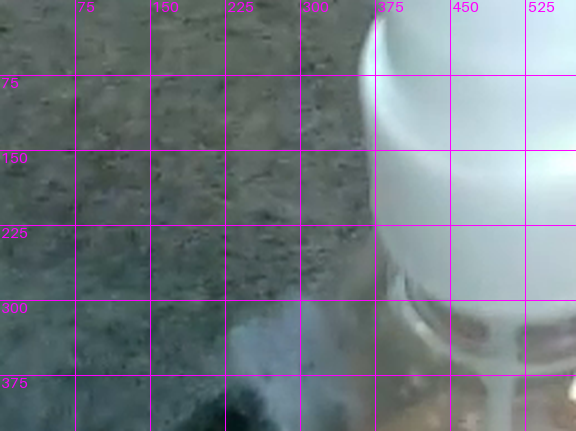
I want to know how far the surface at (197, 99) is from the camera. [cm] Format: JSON {"estimate_cm": 26.9}
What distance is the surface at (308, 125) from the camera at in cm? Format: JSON {"estimate_cm": 26.0}
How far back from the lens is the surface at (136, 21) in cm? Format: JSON {"estimate_cm": 29.3}
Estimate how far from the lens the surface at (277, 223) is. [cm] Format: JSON {"estimate_cm": 23.9}
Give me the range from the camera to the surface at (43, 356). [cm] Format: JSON {"estimate_cm": 22.0}
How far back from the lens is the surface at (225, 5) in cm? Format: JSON {"estimate_cm": 29.6}
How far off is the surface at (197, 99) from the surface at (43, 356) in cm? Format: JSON {"estimate_cm": 8.3}
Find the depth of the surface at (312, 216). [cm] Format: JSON {"estimate_cm": 23.9}
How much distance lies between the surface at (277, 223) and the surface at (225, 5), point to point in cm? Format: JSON {"estimate_cm": 8.6}
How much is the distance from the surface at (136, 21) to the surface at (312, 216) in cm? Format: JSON {"estimate_cm": 9.2}
